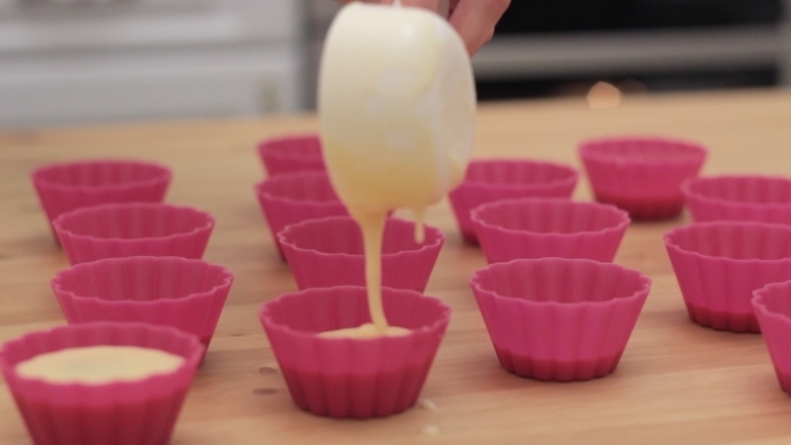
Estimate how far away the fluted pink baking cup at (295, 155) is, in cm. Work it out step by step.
Opposite edges: (260, 157), (321, 150)
Physical span ≈ 3.3 cm
Apparent span = √((321 - 260)² + (157 - 150)²) = 61 px
Focal length ≈ 1790 px
Depth = focal length × physical span / apparent span = 1790 × 3.3 / 61 = 96.8 cm
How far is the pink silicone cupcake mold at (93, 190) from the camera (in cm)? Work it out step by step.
Opposite edges: (38, 196), (171, 171)
Physical span ≈ 6.8 cm
Apparent span = √((171 - 38)² + (196 - 171)²) = 135 px
Depth = focal length × physical span / apparent span = 1790 × 6.8 / 135 = 90.2 cm
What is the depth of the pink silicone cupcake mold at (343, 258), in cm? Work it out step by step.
Opposite edges: (277, 236), (443, 240)
Physical span ≈ 7.2 cm
Apparent span = √((443 - 277)² + (240 - 236)²) = 166 px
Depth = focal length × physical span / apparent span = 1790 × 7.2 / 166 = 77.6 cm
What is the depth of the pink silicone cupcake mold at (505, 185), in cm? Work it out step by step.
Opposite edges: (459, 228), (576, 170)
Physical span ≈ 6.6 cm
Apparent span = √((576 - 459)² + (228 - 170)²) = 131 px
Depth = focal length × physical span / apparent span = 1790 × 6.6 / 131 = 90.2 cm
